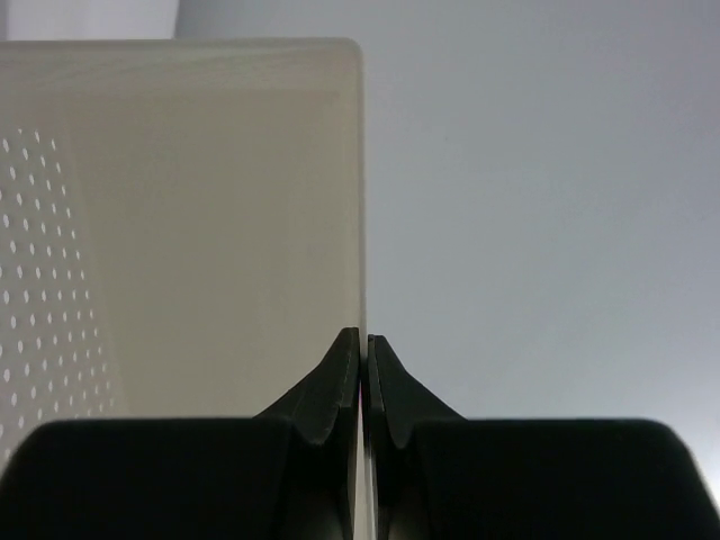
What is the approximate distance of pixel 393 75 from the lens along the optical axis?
493 mm

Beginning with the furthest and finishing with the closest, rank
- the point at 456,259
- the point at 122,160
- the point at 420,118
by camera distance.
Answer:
the point at 456,259, the point at 420,118, the point at 122,160

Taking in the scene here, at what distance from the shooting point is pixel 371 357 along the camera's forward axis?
113 mm

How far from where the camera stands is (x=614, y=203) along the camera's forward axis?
21.85 inches

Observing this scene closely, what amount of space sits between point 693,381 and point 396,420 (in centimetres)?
79.1

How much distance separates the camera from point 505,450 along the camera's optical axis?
0.03 metres

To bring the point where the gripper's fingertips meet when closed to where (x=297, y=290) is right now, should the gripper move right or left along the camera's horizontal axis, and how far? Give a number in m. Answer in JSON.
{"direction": "left", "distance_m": 0.032}

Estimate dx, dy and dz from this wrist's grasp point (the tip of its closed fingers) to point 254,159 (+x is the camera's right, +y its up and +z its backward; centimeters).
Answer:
(-4.7, 7.3, -4.7)

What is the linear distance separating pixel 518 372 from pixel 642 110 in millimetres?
397

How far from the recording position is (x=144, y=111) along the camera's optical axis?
18.5 cm

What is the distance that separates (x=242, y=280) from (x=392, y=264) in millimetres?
423

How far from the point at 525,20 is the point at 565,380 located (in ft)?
1.67

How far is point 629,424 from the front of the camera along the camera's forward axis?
0.03m

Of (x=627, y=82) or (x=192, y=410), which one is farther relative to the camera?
(x=627, y=82)

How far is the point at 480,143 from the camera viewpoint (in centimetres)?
54.1

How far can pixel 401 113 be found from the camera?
0.52m

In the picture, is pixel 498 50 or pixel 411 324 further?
pixel 411 324

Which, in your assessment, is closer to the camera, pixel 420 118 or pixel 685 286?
pixel 420 118

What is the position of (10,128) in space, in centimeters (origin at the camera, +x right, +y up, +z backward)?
(-13.4, 5.5, -16.4)

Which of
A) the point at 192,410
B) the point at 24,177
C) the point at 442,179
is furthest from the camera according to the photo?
the point at 442,179

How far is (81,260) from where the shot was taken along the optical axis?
19.5cm

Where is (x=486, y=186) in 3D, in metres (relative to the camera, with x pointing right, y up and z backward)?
(0.151, 0.114, -0.564)

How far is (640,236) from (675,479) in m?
0.64

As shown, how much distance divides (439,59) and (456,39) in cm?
2.5

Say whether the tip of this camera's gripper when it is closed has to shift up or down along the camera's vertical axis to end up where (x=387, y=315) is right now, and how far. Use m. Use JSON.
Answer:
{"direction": "down", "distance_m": 0.038}

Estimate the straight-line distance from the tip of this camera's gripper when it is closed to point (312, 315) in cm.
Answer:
7.7

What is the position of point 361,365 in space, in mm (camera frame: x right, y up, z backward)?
(-2, -23, -112)
